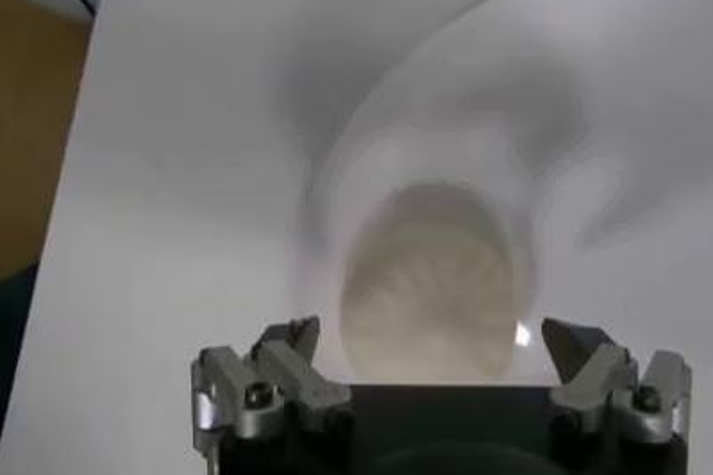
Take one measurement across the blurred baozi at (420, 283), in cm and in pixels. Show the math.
Real span ≈ 7.9 cm
Edge pixels: (343, 283), (513, 283)
Apparent span = 513 − 343 = 170 px
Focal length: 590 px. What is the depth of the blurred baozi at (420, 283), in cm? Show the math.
Depth = focal length × real span / apparent span = 590 × 7.9 / 170 = 27.4 cm
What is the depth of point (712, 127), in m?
0.269
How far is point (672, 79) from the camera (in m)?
0.266
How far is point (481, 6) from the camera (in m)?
0.252
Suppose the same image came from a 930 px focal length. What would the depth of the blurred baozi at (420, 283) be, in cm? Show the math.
Depth = focal length × real span / apparent span = 930 × 7.9 / 170 = 43.2 cm
